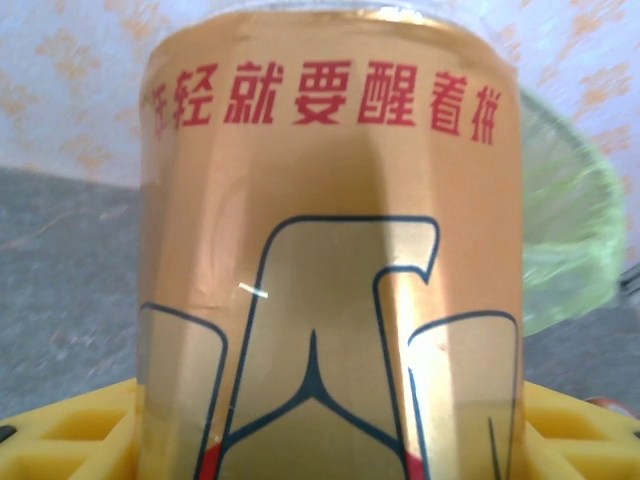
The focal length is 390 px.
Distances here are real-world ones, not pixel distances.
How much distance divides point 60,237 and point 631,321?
842 millimetres

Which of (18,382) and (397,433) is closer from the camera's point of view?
(397,433)

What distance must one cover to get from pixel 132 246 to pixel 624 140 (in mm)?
629

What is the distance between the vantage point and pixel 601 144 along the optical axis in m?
0.500

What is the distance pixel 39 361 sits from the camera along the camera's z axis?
365 millimetres

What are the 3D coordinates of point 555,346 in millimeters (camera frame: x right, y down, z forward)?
(342, 150, 555)

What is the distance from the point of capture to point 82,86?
429 mm

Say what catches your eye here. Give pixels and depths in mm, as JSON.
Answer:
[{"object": "gold-labelled bottle", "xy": [330, 251], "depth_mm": 54}]

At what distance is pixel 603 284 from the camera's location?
0.263 metres

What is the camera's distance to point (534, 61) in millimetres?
418

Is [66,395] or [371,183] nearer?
[371,183]

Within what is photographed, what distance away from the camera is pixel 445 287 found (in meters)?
0.056

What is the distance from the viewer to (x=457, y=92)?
0.187ft

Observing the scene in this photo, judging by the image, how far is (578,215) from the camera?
28.6cm

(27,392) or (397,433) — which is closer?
(397,433)

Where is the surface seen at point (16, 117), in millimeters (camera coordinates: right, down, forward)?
(-349, -144, 455)
